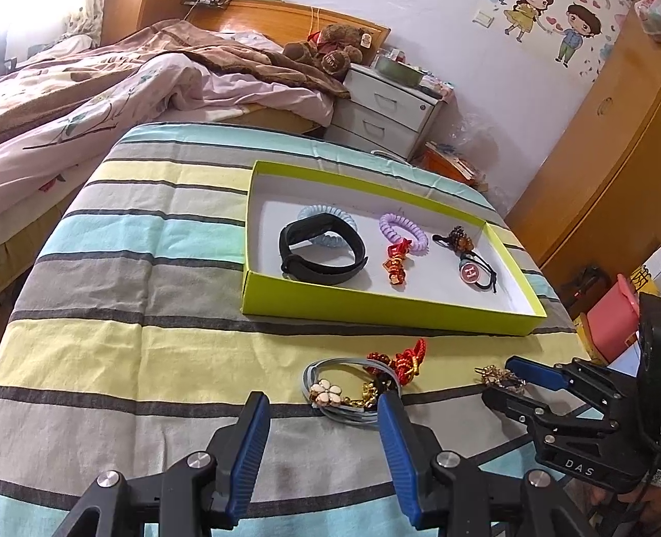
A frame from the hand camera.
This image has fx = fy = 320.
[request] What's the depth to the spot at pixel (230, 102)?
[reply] Looks like 81.6 cm.
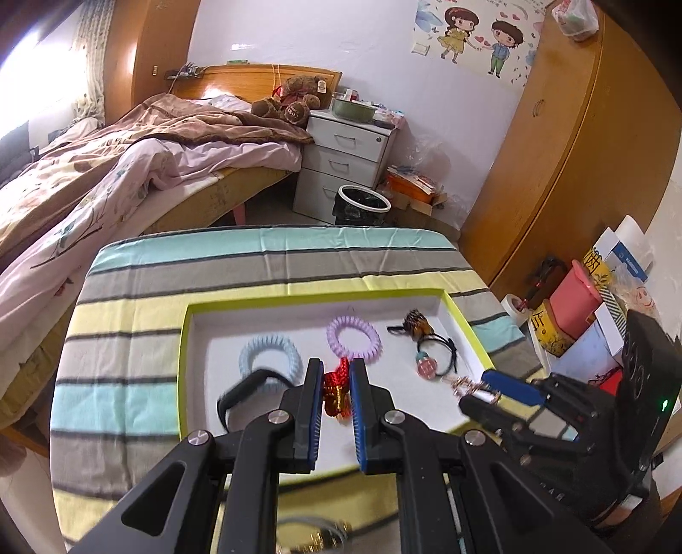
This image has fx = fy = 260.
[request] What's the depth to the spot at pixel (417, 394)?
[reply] Looks like 22.8 cm.
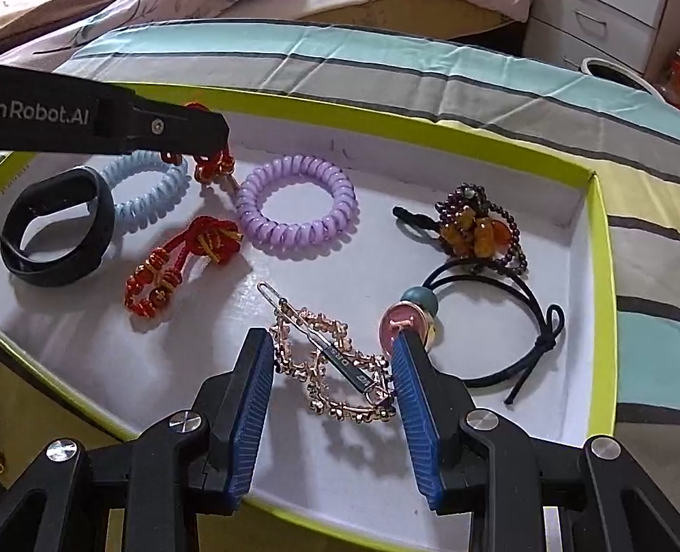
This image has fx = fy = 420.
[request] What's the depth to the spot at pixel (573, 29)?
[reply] Looks like 87.3 cm.
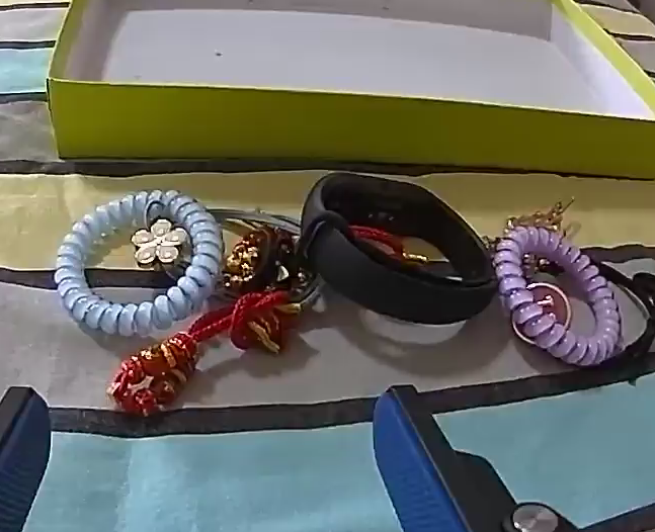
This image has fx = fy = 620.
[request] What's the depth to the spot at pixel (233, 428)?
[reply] Looks like 15.9 cm.
